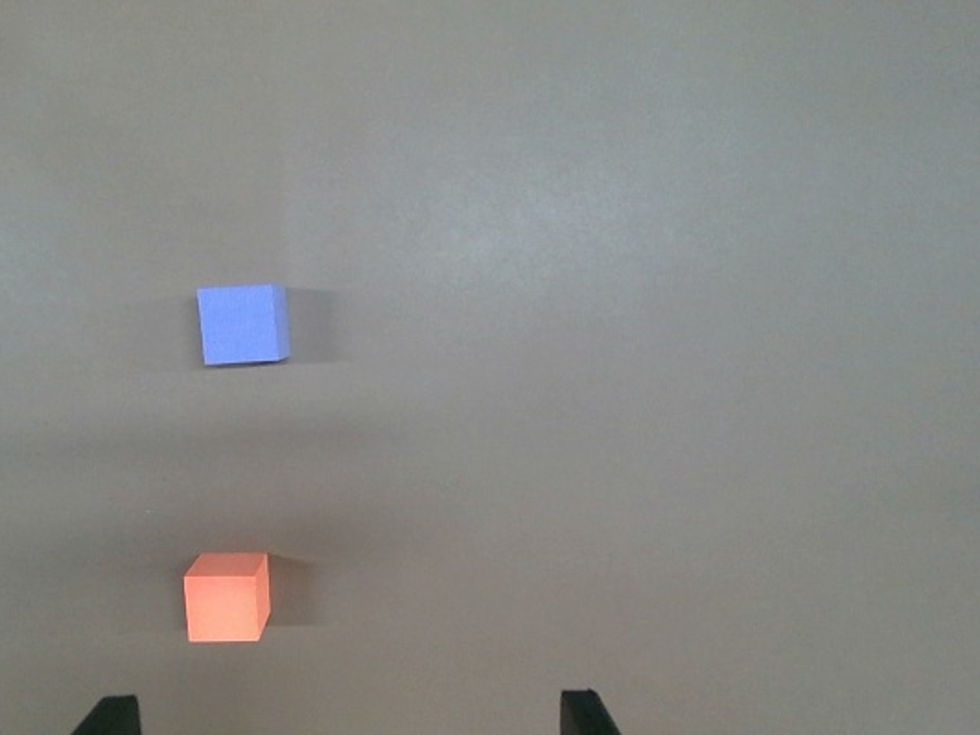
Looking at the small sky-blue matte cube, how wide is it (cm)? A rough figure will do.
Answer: Around 7 centimetres, I'd say.
